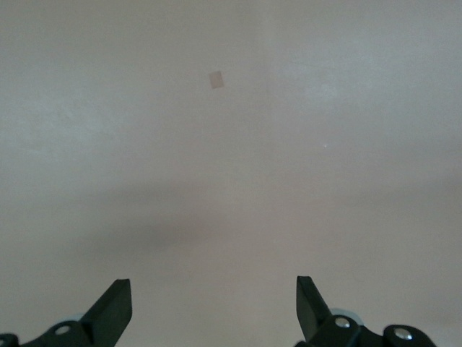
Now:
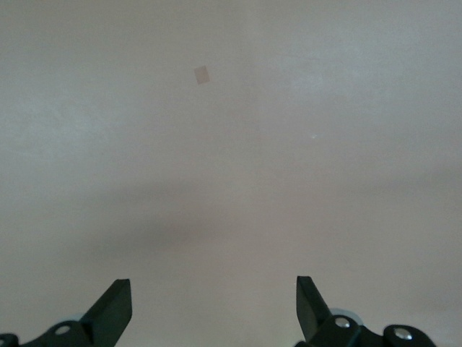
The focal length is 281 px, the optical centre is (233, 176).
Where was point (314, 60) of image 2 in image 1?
[329, 69]
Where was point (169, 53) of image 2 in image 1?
[184, 57]
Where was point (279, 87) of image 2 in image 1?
[292, 94]
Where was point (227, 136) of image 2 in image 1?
[238, 142]
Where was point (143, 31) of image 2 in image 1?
[159, 34]
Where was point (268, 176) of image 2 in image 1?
[278, 183]
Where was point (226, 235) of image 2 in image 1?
[233, 241]
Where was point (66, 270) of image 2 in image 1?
[69, 271]
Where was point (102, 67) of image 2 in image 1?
[117, 68]
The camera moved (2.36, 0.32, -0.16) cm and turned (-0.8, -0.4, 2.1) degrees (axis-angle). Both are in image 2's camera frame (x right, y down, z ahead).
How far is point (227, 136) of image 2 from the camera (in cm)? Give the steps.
Same point in image 1: (238, 142)
Lens distortion: small
With the camera's turn undone = (238, 142) rotated by (0.8, 0.4, -2.1) degrees = (239, 138)
Disparity in x = 239 − 227 = 12 px
Pixels from centre = 239 − 233 = 6 px
Depth = (focal length × move right − pixels from centre × move ahead) ÷ disparity = (281 × 2.36 − 6 × (-0.16)) ÷ 12 = (663.16 − (-0.96)) ÷ 12 = 664.12 ÷ 12 = 55.3 cm
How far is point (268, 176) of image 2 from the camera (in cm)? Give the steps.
Same point in image 1: (278, 183)
Lens distortion: small
With the camera's turn undone = (278, 183) rotated by (0.8, 0.4, -2.1) degrees = (280, 177)
Disparity in x = 280 − 268 = 12 px
Pixels from centre = 280 − 233 = 47 px
Depth = (focal length × move right − pixels from centre × move ahead) ÷ disparity = (281 × 2.36 − 47 × (-0.16)) ÷ 12 = (663.16 − (-7.52)) ÷ 12 = 670.68 ÷ 12 = 55.9 cm
